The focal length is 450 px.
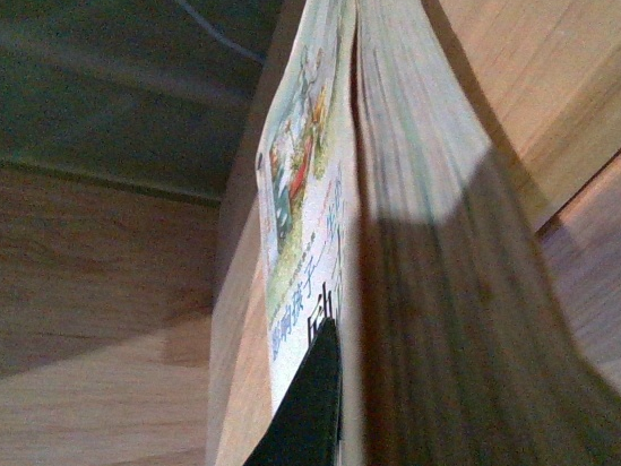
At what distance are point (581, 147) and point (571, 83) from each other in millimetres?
10

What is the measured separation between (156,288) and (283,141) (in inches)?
9.80

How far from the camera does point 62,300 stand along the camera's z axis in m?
0.352

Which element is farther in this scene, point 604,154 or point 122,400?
point 122,400

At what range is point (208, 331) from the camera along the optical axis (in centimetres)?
37.6

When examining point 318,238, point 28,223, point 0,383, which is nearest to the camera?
point 318,238

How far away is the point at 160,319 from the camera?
0.368 m

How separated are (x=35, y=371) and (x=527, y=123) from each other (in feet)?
1.132

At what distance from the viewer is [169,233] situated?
435 mm

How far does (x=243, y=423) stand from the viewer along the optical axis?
0.743ft

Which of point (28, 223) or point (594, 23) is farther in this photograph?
point (28, 223)

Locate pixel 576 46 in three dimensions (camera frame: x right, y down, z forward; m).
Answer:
(0.040, -0.028, 0.066)

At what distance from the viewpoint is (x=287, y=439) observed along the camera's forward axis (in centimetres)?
6.4

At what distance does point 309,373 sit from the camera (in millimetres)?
76

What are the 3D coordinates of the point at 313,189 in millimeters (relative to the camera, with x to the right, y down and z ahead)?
(1, -13, 138)

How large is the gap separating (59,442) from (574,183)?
1.072 feet

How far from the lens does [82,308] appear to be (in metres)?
0.353
